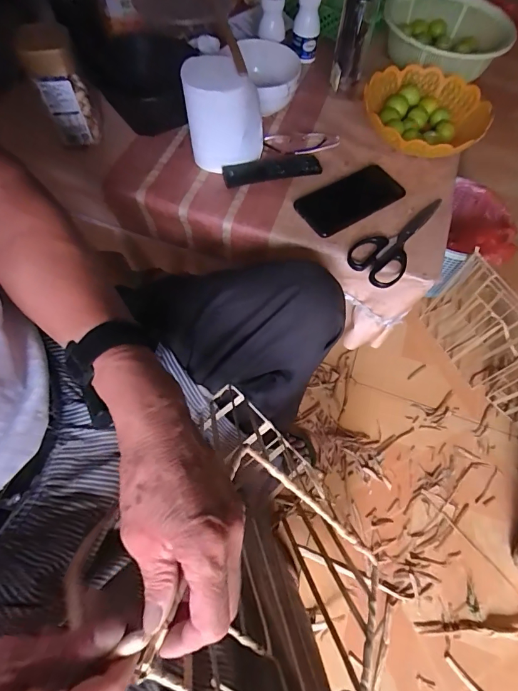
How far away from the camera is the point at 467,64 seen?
623mm

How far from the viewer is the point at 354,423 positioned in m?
0.867

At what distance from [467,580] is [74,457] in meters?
0.753

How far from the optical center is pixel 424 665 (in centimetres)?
70.6

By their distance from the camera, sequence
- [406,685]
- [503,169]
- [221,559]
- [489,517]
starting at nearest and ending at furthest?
[221,559] < [406,685] < [489,517] < [503,169]

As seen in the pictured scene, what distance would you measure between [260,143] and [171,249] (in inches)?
8.71

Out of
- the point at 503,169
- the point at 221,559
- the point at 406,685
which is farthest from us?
the point at 503,169

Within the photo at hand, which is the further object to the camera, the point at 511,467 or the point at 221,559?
the point at 511,467

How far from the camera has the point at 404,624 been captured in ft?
2.378

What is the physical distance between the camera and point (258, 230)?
21.24 inches

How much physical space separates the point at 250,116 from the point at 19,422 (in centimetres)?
42.9

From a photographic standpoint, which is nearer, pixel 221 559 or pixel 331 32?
pixel 221 559

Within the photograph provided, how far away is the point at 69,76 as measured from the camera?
20.01 inches

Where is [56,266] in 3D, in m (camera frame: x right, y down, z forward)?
(-0.155, -0.062, 0.305)

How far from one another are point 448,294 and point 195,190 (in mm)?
692

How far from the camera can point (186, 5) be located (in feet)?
1.979

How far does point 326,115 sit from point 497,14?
0.427 metres

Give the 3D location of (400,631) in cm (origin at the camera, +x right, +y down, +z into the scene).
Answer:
(25.0, 49.6, 72.1)

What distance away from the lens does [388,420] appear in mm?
875

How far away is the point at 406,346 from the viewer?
0.938m

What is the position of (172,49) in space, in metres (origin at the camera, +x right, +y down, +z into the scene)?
(-0.133, -0.456, 0.576)

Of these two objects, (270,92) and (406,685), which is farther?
(406,685)

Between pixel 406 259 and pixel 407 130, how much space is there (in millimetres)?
227
